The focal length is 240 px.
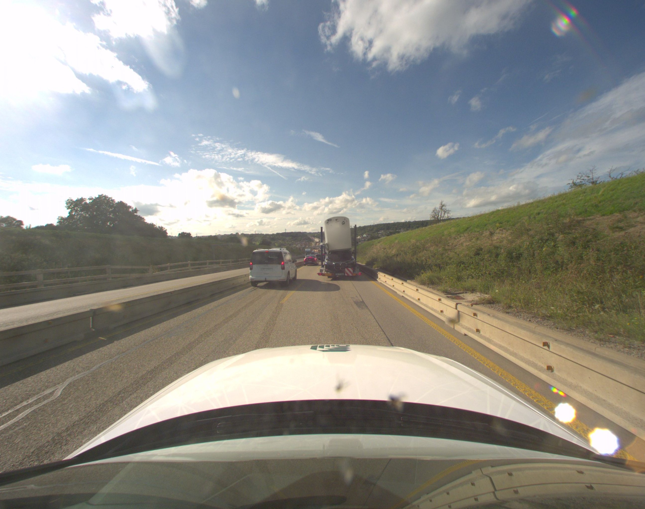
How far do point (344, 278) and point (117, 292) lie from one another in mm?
11054

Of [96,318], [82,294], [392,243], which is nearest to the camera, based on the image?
[96,318]

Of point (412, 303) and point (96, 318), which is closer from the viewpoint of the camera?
point (96, 318)

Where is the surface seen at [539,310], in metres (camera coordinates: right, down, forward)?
(4.81, 1.29, 5.46)

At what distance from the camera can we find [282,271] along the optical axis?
1082cm

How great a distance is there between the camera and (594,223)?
40.6ft

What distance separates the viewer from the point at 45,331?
3937 millimetres

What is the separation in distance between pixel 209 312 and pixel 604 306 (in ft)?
29.0

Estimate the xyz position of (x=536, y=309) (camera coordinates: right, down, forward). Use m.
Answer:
(4.75, 1.26, 5.46)

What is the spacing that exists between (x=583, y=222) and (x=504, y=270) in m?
9.01

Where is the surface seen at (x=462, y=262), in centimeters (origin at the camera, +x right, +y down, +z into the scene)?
(736, 51, 1307)

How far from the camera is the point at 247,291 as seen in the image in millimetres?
10149

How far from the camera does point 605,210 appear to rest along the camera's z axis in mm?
13129

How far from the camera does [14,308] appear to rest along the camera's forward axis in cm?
827

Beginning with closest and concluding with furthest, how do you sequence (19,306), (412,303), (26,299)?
(412,303)
(19,306)
(26,299)

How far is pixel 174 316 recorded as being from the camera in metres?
6.23

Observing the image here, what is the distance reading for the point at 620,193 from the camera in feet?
44.7

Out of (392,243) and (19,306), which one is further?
(392,243)

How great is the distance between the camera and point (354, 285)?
11.2 metres

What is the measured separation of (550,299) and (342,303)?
16.6 ft

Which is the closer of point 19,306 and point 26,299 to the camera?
point 19,306

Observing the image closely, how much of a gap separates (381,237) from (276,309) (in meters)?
69.8

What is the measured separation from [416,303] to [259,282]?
23.7 ft
